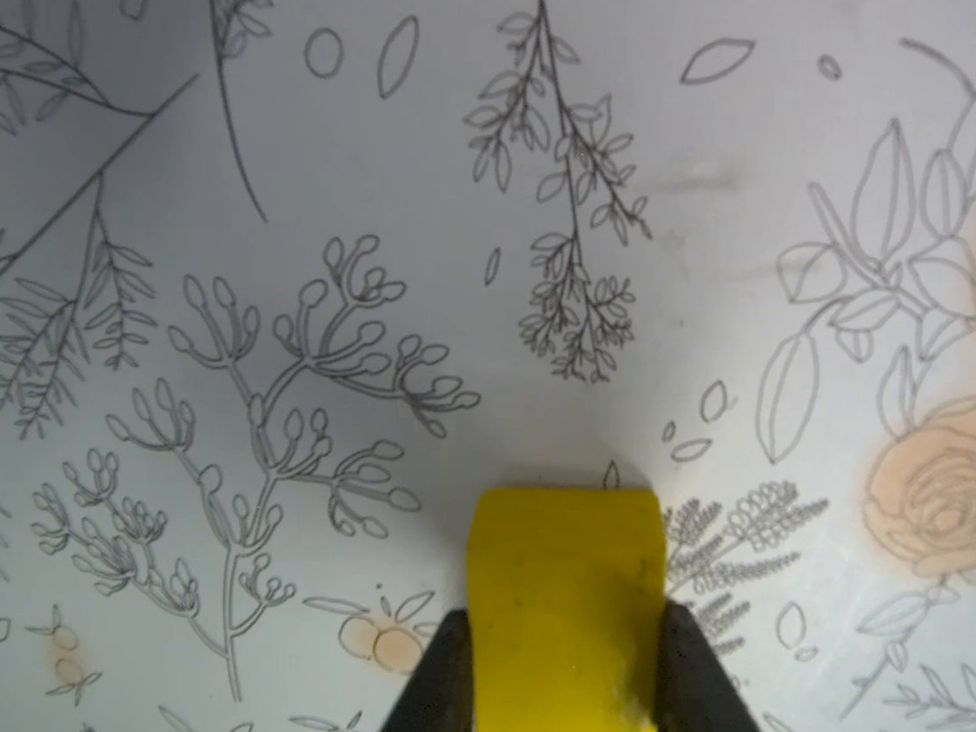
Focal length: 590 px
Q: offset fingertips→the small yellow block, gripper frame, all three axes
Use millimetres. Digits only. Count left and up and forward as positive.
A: 0, 18, 0
